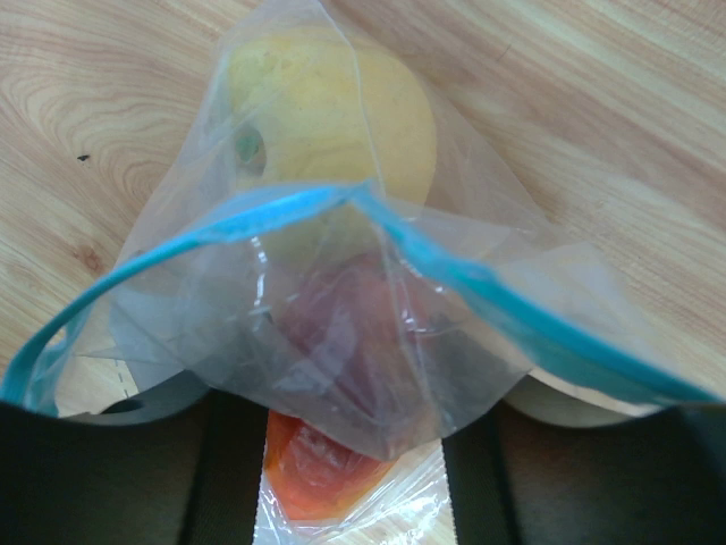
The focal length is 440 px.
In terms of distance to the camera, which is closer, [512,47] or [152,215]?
[512,47]

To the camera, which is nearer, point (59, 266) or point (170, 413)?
point (170, 413)

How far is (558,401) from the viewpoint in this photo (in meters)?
0.080

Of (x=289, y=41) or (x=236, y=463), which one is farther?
(x=289, y=41)

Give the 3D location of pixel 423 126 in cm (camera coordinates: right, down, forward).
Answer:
(2.1, -4.6, 13.9)

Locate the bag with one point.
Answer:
[340,295]

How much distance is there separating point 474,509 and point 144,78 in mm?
178

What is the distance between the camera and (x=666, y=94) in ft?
0.408

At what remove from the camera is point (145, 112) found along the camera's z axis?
169mm

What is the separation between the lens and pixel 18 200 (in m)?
0.200

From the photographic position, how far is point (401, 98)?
138mm

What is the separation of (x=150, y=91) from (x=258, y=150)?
0.178 feet

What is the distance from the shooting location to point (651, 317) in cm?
14.4

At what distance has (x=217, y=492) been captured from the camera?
3.33 inches

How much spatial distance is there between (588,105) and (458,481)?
0.372 ft

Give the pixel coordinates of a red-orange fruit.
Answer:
(312, 471)

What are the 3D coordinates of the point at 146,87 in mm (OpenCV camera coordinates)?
(-80, -70, 166)

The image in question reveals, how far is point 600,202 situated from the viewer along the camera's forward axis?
0.138 meters

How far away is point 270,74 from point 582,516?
0.472 feet
